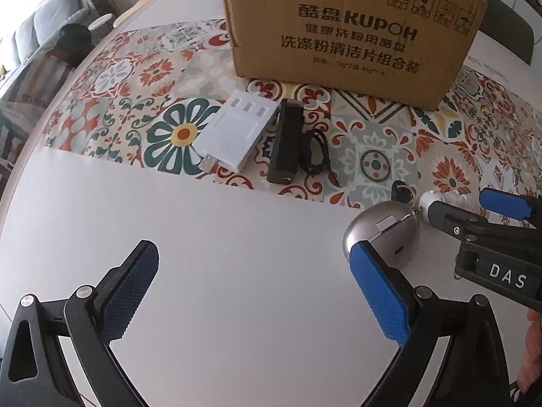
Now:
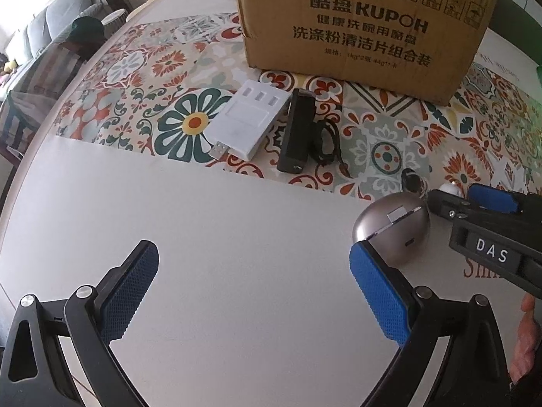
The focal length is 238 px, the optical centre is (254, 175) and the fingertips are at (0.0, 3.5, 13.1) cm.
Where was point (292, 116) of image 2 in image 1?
[280, 127]
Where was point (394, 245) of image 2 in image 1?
[384, 252]
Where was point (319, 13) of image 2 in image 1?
[308, 22]
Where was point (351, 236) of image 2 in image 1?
[342, 245]
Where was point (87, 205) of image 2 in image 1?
[79, 217]
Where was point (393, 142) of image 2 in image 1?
[381, 150]
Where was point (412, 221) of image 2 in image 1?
[401, 229]
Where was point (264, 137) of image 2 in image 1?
[253, 149]
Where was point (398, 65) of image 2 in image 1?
[386, 73]
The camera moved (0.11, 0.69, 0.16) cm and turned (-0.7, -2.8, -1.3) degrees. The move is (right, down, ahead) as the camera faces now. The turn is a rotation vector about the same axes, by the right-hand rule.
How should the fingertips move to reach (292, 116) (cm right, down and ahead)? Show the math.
Same point in image 1: (280, 127)
Lens distortion: small
Corrected for the turn = (280, 127) rotated by (0.7, 2.8, 1.3) degrees = (293, 124)
Disparity in y = 124 - 116 = 8 px, too small to triangulate
Depth: about 18.1 cm
Right of the camera: about 3.0 cm
Down from the camera: about -4.6 cm
Offset = (right, down, depth) - fingertips = (3.0, -4.6, 18.1) - (0.0, 3.5, 13.1) = (3.0, -8.1, 5.0) cm
Between the fingers? no
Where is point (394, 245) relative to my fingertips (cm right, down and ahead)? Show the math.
Same point in image 1: (384, 252)
Lens distortion: too large to triangulate
Depth: about 12.7 cm
Right of the camera: about 8.9 cm
Down from the camera: about 4.4 cm
Offset = (right, down, depth) - fingertips = (8.9, 4.4, 12.7) - (0.0, 3.5, 13.1) = (8.9, 0.9, -0.4) cm
Between the fingers? no
